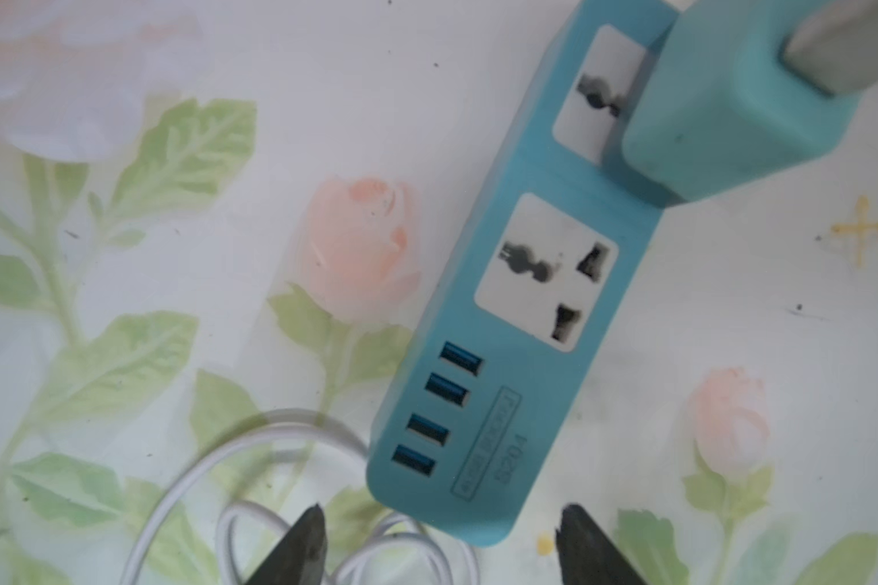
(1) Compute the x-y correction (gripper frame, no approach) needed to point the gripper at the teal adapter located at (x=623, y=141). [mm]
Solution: 45 millimetres to the right, 78 millimetres up
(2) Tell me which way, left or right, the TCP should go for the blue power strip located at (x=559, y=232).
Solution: Right
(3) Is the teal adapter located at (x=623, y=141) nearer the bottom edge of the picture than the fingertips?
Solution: No
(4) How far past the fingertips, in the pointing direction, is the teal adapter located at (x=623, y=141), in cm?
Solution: 4.3 centimetres
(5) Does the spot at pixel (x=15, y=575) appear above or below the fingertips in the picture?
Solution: Below
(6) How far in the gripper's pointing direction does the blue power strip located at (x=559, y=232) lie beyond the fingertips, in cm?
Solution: 4.7 centimetres
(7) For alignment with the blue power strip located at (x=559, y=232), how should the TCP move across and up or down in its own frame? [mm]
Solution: 33 millimetres to the right, 54 millimetres up
